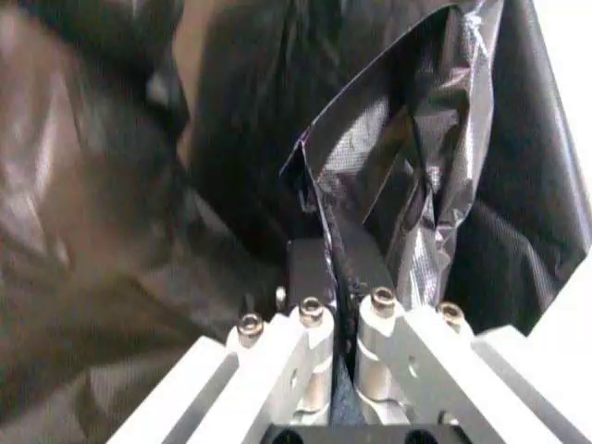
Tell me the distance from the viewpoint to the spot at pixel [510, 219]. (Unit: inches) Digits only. 7.7
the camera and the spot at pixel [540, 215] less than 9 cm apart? nope
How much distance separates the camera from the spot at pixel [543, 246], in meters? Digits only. 0.187
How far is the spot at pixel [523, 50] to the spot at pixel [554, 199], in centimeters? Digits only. 7.3
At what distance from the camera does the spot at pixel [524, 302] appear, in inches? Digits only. 7.7
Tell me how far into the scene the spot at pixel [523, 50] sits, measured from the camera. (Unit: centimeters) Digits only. 18.9
